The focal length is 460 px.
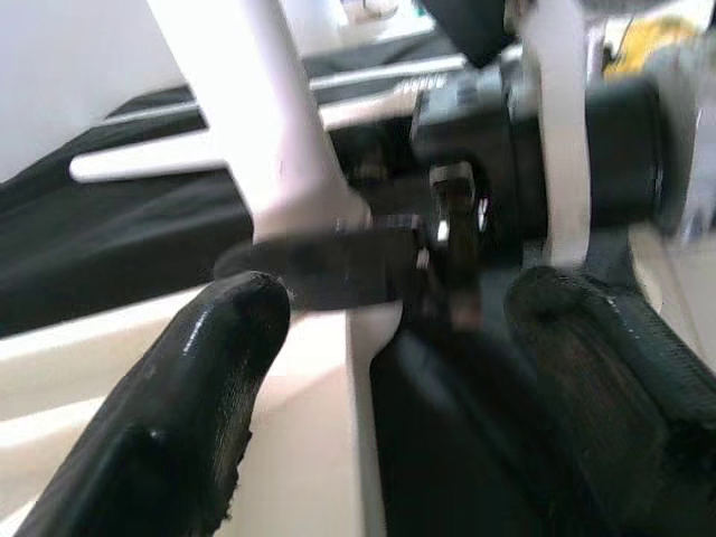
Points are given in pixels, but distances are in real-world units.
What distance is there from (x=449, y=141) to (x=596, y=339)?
0.070 m

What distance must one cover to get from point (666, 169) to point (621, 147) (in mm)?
15

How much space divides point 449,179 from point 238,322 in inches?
2.81

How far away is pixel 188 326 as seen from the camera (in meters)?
0.070

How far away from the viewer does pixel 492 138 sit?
0.387 ft

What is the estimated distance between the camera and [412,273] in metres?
0.120

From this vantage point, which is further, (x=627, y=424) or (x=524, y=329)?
(x=524, y=329)

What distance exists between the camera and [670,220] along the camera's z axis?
11.7 cm

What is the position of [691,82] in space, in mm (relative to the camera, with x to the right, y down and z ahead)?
(76, -43, 102)

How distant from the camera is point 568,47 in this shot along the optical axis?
101 mm

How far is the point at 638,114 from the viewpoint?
0.113 m

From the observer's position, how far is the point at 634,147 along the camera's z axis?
113mm

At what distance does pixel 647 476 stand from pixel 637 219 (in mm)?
86

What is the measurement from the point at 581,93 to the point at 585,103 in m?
0.012

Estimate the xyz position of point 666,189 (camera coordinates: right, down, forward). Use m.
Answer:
(0.080, -0.021, 0.118)

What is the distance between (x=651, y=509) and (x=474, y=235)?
0.246ft

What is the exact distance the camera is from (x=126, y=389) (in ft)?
0.202

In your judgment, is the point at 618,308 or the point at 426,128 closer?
the point at 618,308

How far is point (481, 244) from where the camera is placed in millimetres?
131

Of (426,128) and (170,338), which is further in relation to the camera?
(426,128)

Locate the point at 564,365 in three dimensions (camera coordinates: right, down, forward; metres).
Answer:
(0.035, 0.016, 0.078)
